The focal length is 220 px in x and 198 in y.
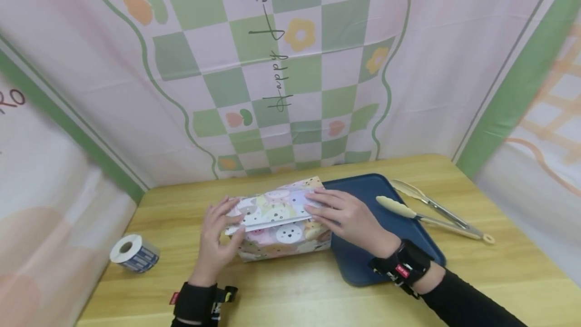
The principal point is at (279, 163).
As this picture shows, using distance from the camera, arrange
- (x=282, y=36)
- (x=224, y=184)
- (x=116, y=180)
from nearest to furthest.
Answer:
1. (x=282, y=36)
2. (x=116, y=180)
3. (x=224, y=184)

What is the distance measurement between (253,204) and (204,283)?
16.5 centimetres

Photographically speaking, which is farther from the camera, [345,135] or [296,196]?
[345,135]

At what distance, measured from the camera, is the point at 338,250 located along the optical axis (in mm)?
486

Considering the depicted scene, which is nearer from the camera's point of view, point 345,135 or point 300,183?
point 300,183

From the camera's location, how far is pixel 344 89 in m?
0.502

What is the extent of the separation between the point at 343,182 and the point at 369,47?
0.396 meters

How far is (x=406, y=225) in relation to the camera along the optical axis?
1.770ft

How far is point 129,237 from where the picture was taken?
1.668ft

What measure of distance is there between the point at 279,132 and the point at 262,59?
21.1cm

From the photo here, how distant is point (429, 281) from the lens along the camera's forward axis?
33.5 cm

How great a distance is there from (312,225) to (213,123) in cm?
36.3

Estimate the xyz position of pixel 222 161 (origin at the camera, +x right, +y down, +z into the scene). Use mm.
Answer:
(-180, -6, 685)

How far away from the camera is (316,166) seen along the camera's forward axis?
0.735 m

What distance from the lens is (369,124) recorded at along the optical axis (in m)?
0.612

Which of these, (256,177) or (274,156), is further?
(256,177)

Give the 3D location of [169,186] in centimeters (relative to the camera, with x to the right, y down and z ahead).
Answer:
(-38.1, 8.8, 75.1)

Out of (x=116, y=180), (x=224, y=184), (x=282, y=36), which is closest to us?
(x=282, y=36)

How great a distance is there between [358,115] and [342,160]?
186 millimetres

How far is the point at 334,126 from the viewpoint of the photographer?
0.590m

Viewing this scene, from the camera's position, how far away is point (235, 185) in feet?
2.449

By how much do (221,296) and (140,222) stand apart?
0.409m

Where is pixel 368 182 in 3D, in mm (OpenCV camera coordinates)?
(262, 64, 642)
